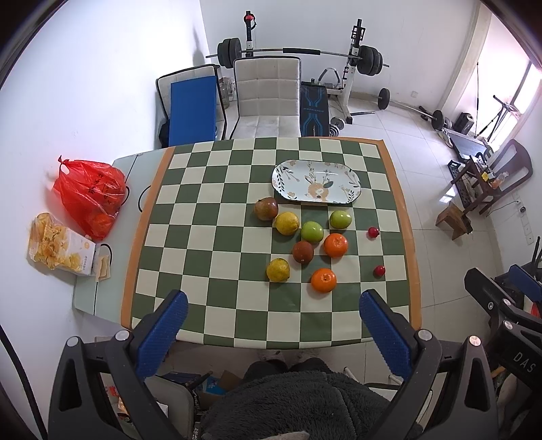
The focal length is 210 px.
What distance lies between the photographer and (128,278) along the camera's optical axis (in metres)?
0.509

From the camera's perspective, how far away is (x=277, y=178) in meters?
0.613

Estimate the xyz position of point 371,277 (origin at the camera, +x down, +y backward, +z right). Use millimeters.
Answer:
(127, -501, 263)

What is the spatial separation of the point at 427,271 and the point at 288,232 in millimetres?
1308

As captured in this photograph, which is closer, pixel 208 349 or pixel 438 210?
pixel 208 349

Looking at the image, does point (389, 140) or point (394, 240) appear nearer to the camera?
point (394, 240)

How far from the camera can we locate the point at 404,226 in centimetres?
55.6

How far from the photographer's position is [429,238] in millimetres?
1290

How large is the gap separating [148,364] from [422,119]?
321.3cm

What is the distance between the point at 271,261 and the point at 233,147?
1.478 feet

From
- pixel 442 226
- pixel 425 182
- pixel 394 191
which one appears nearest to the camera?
pixel 394 191

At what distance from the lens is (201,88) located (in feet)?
3.105

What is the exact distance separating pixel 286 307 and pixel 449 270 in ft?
4.997

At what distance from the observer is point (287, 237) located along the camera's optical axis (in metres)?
0.555

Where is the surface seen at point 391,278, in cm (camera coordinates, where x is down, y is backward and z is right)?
(13.3, -49.7, 32.7)

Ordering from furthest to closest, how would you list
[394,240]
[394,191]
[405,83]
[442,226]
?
[405,83]
[442,226]
[394,191]
[394,240]

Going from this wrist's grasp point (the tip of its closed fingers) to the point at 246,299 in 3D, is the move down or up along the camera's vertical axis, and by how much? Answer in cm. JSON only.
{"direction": "down", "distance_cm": 13.5}

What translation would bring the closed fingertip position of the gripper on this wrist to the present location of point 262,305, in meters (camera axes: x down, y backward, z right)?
(0.150, -0.353, -0.026)

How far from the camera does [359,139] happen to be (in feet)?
2.342

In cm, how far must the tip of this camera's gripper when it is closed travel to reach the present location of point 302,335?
39.4

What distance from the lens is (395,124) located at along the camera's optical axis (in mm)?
1852

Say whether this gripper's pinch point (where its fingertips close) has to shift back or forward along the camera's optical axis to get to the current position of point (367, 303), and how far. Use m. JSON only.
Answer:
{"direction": "back", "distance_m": 0.031}

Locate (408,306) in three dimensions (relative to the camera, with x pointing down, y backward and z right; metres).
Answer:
(0.213, -0.461, 0.377)

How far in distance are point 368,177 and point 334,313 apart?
45.1 cm

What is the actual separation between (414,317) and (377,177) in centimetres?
46.8

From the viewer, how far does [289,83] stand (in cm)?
101.0

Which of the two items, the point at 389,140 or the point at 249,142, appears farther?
the point at 389,140
